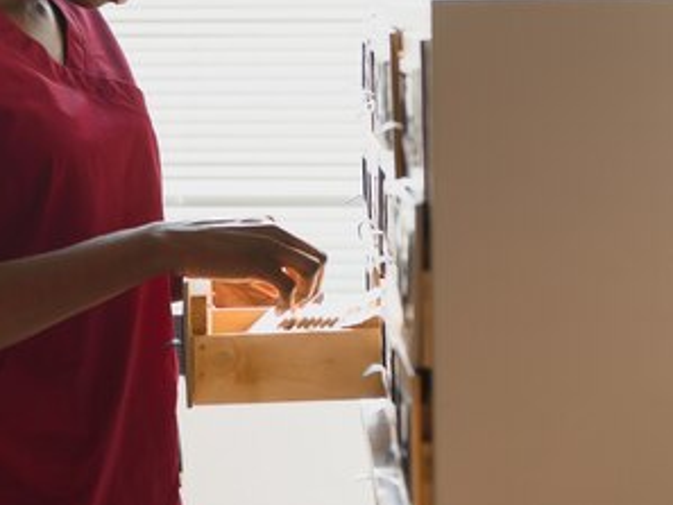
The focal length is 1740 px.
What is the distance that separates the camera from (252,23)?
88.0 inches

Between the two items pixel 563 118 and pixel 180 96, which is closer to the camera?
pixel 563 118

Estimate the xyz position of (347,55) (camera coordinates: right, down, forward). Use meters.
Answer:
(0.01, -0.26, 2.25)

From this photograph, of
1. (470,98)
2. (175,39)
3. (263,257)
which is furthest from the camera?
(175,39)

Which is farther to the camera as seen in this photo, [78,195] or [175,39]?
[175,39]

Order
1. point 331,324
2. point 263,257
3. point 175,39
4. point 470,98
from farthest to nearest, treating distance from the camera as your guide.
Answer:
point 175,39 → point 331,324 → point 263,257 → point 470,98

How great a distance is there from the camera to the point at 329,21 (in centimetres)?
224

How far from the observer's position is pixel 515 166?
3.20ft

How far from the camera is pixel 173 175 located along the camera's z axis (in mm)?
2244

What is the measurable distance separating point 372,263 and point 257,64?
765 mm

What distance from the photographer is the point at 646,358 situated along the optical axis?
39.2 inches

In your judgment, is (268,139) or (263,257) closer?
(263,257)

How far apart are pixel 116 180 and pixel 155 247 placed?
0.58 ft

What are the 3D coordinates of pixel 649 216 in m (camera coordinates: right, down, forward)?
(0.17, -0.02, 0.98)

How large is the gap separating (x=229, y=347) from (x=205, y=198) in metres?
1.02

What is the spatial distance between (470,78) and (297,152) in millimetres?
1301

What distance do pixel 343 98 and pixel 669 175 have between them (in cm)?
129

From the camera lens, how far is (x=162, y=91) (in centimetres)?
223

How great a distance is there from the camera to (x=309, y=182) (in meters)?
2.26

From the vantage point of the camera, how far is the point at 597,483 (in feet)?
3.30

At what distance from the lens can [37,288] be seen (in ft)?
3.72

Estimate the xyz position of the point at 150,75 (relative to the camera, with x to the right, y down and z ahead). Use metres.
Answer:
(-0.24, -0.23, 2.23)

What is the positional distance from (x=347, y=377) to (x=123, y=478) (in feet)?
0.66
